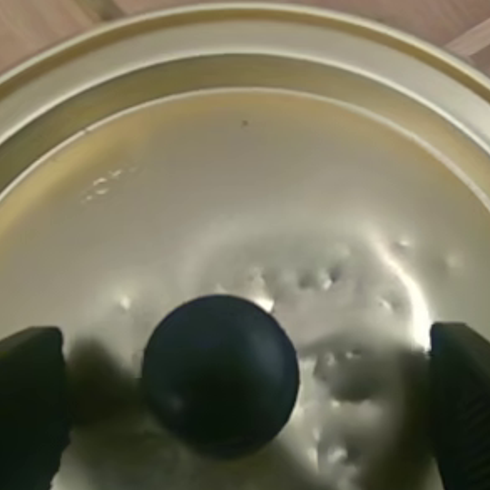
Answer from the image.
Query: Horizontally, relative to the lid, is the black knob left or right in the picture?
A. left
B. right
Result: A
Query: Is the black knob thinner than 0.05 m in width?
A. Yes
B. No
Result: A
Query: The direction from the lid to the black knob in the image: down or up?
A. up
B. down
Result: B
